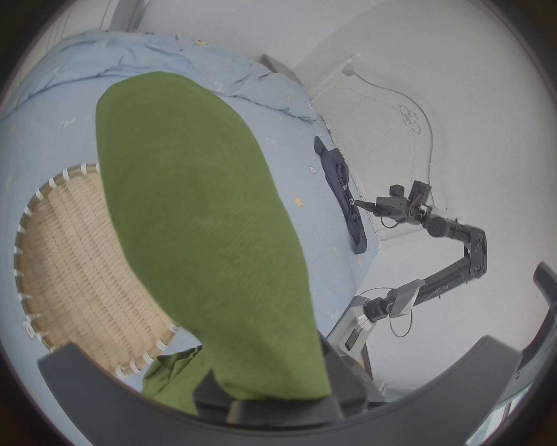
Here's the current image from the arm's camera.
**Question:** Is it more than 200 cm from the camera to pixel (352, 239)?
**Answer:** no

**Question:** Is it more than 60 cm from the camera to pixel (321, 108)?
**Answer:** yes

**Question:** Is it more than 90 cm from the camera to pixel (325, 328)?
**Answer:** no

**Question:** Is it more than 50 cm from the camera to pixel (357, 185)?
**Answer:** yes

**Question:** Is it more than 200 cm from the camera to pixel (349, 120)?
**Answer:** no

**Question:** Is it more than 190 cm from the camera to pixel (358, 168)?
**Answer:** no

